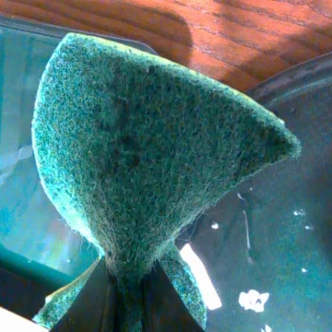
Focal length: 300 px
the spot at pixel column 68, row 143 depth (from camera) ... 79 mm.
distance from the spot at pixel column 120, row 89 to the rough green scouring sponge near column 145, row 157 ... 19 mm.
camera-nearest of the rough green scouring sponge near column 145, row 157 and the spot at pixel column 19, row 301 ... The rough green scouring sponge near column 145, row 157.
